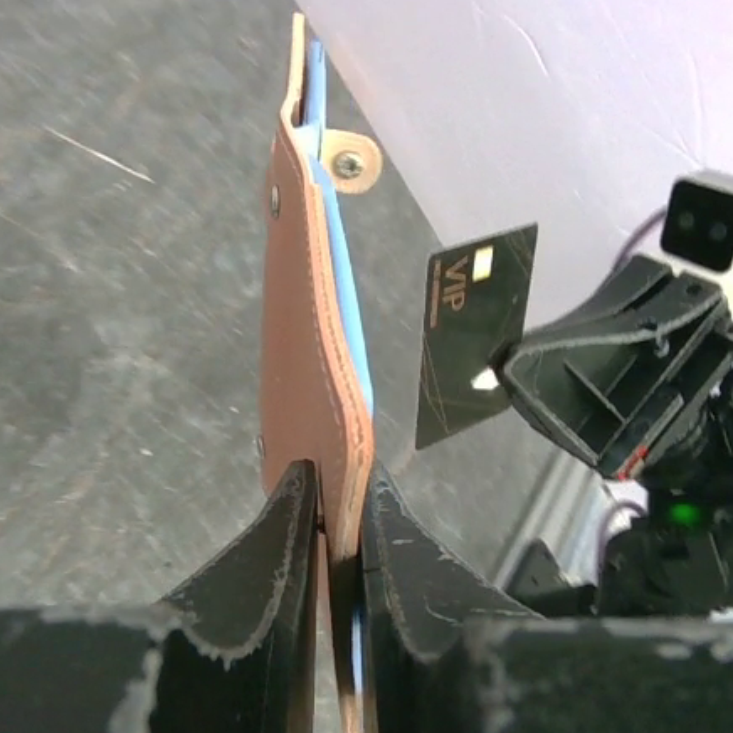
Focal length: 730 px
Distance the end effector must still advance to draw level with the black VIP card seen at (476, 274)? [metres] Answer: Looking down the gripper's axis, the fingertips are behind the black VIP card seen at (476, 274) by 0.119 metres.
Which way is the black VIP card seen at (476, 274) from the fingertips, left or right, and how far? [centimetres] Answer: In the left-right direction, the black VIP card seen at (476, 274) is displaced from the claw by 4.9 centimetres right.
